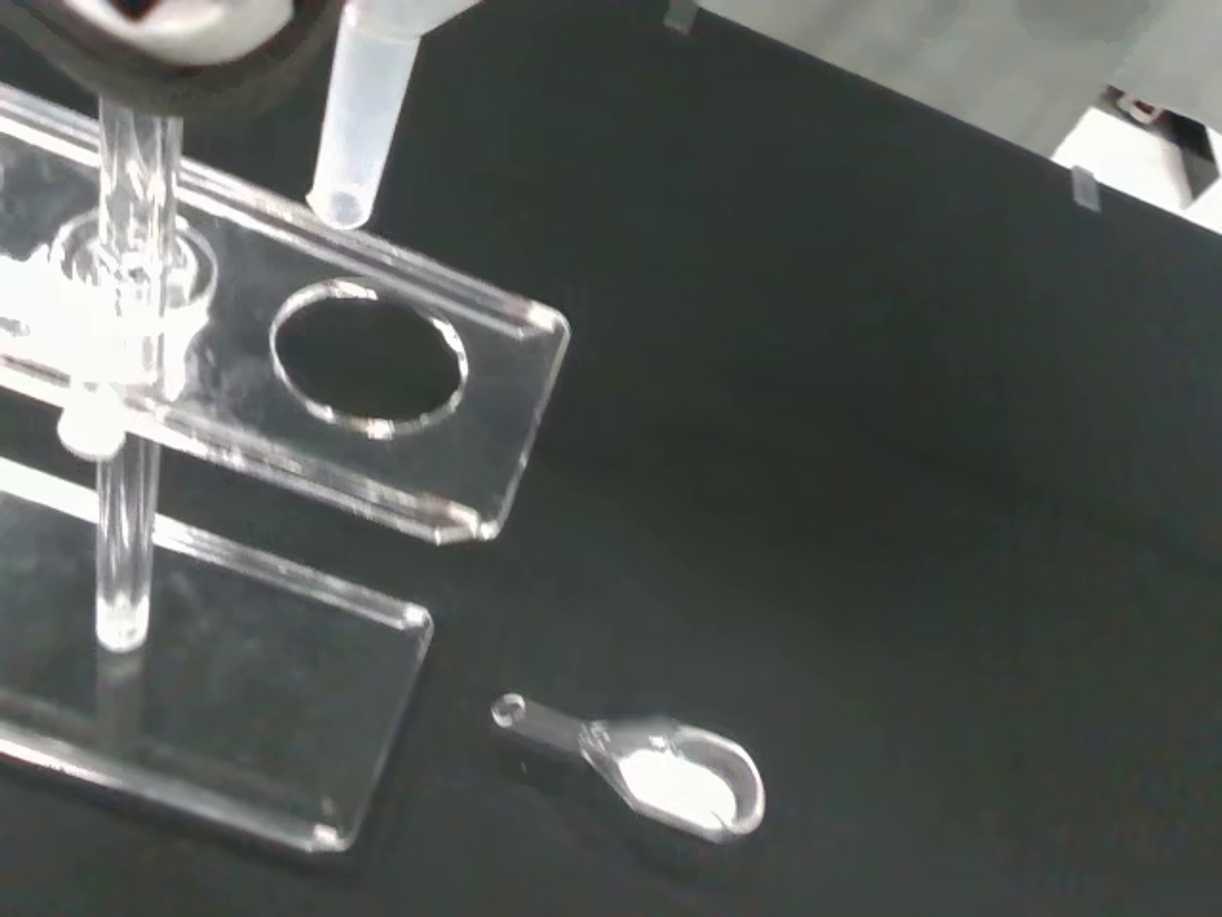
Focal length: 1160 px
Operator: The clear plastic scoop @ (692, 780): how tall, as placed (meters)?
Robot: Its top is 0.020 m up.
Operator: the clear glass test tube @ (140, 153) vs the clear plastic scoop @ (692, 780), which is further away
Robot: The clear plastic scoop is further.
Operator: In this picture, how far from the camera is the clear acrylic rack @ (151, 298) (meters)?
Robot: 0.260 m, roughly.
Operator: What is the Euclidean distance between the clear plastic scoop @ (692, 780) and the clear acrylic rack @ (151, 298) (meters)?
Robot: I get 0.271 m.
